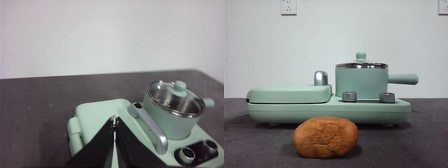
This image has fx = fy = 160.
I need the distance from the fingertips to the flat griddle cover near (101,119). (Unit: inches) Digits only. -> 11.2
